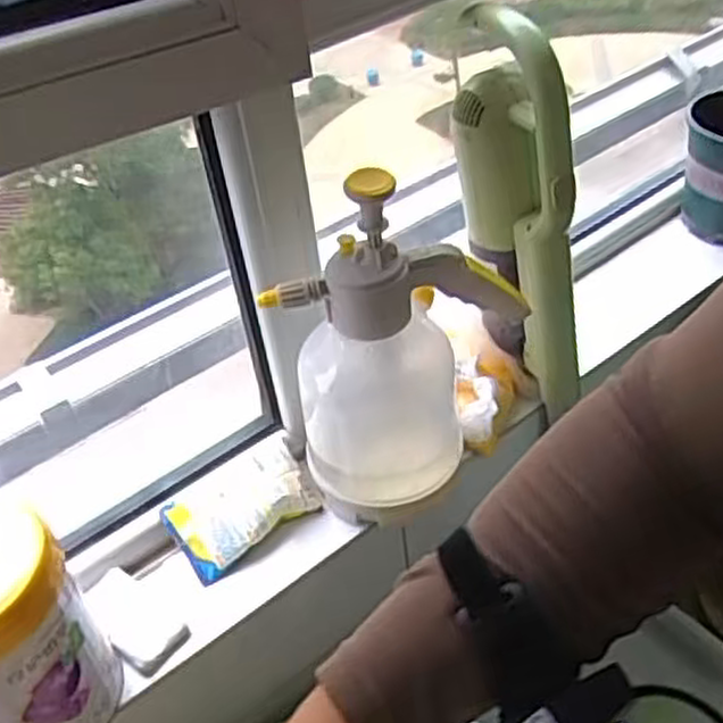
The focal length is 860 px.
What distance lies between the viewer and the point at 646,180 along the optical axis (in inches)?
45.93

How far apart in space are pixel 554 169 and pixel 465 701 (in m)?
0.455

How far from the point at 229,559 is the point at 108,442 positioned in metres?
0.437

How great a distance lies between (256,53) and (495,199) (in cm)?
31.7

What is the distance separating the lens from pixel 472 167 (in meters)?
0.763

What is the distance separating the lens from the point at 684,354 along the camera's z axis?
388 millimetres

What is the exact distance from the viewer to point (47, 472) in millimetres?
1140

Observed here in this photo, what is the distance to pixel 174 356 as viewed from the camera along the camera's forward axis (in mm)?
1316

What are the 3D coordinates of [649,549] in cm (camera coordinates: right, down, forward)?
(13.7, 8.9, 41.0)

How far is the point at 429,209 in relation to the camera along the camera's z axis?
1.565m

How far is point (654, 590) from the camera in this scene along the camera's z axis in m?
0.421

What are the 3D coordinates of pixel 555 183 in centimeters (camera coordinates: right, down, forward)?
(16.4, -15.1, 72.0)

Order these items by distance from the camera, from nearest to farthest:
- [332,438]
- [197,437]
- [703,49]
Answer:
[332,438], [197,437], [703,49]

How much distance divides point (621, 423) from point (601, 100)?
1445 millimetres

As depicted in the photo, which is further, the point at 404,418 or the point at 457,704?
the point at 404,418

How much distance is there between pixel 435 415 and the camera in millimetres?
821

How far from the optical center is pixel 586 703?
1.346ft

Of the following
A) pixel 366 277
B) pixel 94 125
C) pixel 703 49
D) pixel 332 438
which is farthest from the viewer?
pixel 703 49

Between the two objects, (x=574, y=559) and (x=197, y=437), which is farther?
(x=197, y=437)

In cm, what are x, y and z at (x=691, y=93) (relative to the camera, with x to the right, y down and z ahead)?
(69.0, -55.9, 175.9)

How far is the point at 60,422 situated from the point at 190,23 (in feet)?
2.913

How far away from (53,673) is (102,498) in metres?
0.544

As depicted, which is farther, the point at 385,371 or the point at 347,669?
the point at 385,371
